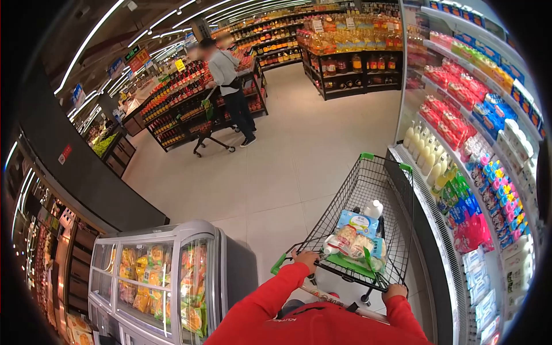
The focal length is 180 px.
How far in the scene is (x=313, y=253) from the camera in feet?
2.018

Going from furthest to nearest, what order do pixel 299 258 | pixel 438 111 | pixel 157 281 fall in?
1. pixel 157 281
2. pixel 438 111
3. pixel 299 258

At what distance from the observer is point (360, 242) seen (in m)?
0.887

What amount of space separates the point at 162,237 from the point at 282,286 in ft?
2.814

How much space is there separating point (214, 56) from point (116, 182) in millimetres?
1889

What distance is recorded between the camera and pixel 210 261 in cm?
89.5

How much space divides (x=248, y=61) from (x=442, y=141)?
8.669 feet

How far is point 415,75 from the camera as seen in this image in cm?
205.7

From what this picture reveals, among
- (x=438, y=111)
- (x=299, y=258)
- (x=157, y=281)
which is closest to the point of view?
(x=299, y=258)

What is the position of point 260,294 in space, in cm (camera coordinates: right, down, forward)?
(-4.7, 29.7, 39.5)

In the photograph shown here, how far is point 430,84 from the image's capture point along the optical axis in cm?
73.0

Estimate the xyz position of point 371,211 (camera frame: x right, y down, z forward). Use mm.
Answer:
(529, 175, 901)

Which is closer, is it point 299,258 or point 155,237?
point 299,258

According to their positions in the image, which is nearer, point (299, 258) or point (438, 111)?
point (299, 258)

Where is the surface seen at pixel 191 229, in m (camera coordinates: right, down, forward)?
(-0.481, 0.269, 0.864)

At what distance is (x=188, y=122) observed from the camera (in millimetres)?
2746

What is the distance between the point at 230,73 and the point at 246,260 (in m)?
1.962

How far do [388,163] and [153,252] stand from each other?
2.331 m

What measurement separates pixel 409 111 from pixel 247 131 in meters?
2.157

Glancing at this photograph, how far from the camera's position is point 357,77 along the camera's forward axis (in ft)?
7.802

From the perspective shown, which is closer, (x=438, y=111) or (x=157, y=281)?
(x=438, y=111)

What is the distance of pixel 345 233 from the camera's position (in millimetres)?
935

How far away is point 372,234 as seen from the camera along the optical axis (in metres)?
0.923
